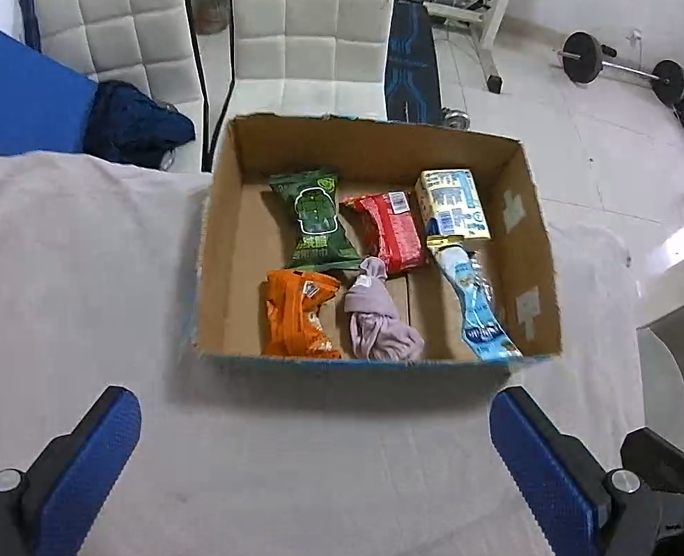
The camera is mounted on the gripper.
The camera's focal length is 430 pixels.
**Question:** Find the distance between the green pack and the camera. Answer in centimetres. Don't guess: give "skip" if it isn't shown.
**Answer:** Roughly 44.5 cm.

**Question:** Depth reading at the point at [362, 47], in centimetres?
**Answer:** Roughly 94.7 cm.

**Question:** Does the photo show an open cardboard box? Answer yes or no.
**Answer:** Yes.

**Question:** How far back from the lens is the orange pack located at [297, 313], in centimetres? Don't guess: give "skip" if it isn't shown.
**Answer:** Roughly 40.3 cm.

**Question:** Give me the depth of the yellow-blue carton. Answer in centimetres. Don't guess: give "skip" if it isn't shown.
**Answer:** Roughly 46.5 cm.

